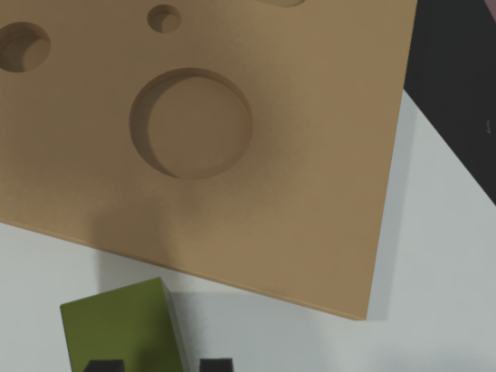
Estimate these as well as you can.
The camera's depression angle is 69°.
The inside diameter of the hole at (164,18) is 16 mm.
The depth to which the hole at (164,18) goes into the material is 6 mm.
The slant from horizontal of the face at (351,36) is 0°.
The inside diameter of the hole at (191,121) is 52 mm.
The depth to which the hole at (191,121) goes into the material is 7 mm.
